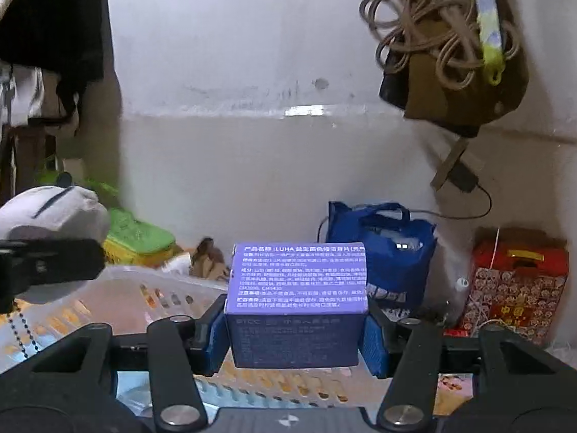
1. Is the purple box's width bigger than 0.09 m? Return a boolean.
false
